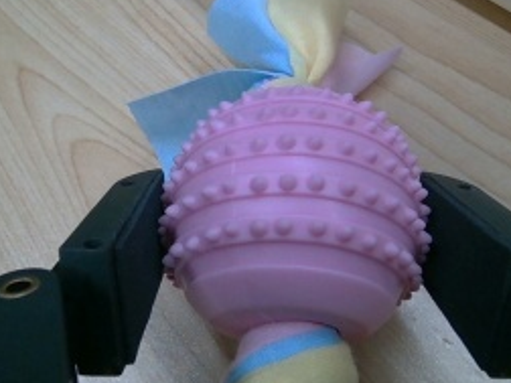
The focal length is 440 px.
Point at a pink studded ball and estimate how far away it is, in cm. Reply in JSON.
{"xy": [293, 223], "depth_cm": 6.9}
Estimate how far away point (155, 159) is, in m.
0.142
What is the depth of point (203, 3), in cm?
17.7
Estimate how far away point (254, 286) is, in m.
0.071
